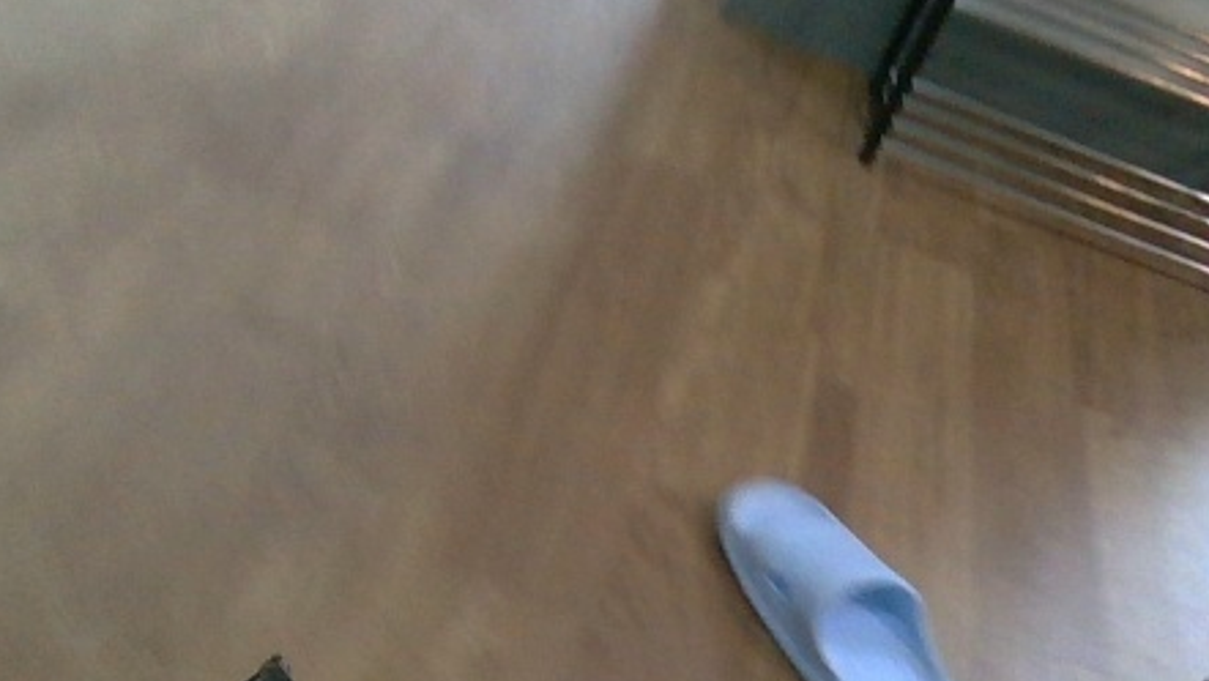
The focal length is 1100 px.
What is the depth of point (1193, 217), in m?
1.258
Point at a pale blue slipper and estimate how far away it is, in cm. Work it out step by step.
Position in the image: (846, 619)
Opposite edges: (802, 673), (917, 595)
Span in pixels = √((917 − 802)² + (673 − 595)²) = 139 px
Real span ≈ 9.4 cm
Distance from the camera = focal length × real span / span in pixels = 1100 × 9.4 / 139 = 74.4 cm
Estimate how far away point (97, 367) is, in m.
0.741
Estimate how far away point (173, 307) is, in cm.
78.9
